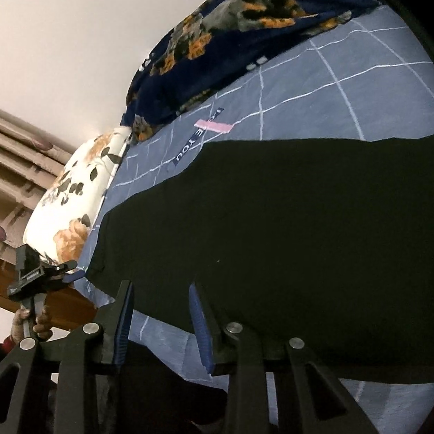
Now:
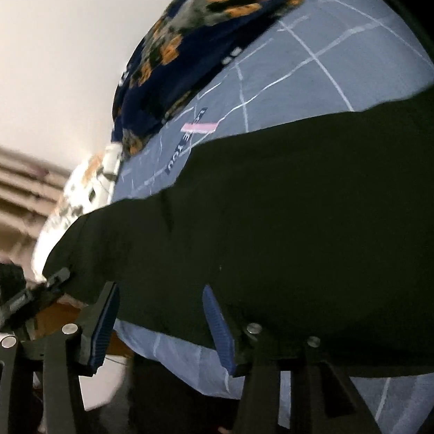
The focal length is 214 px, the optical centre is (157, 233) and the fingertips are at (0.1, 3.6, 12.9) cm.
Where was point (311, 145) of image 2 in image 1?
[318, 161]
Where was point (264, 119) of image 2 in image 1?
[279, 130]
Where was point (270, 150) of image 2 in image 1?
[279, 159]
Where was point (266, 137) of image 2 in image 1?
[277, 148]
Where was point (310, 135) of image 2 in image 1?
[318, 152]
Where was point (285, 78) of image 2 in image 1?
[305, 96]
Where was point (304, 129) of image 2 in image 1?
[314, 148]
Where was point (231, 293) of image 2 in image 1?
[221, 290]
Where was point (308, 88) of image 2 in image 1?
[325, 110]
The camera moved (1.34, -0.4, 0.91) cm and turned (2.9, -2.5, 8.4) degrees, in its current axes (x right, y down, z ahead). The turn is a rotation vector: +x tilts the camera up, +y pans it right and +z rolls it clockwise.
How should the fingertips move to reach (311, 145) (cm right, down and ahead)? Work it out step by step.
Match in image 1: (318, 161)
Lens distortion: too large to triangulate
Depth ≈ 11.8 cm
Right of the camera ≈ 11.5 cm
Down from the camera ≈ -6.5 cm
Offset = (right, down, depth) − fingertips = (11.5, -6.5, 11.8) − (0.1, 3.6, 12.9) = (11.4, -10.1, -1.1) cm
Is that point where the fingertips would close? no
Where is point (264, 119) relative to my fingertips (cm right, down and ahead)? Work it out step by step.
Match in image 1: (279, 130)
Lens distortion: too large to triangulate
Depth ≈ 17.6 cm
Right of the camera ≈ 11.0 cm
Down from the camera ≈ -11.6 cm
Offset = (right, down, depth) − fingertips = (11.0, -11.6, 17.6) − (0.1, 3.6, 12.9) = (10.9, -15.2, 4.7) cm
Is that point where the fingertips would close? no
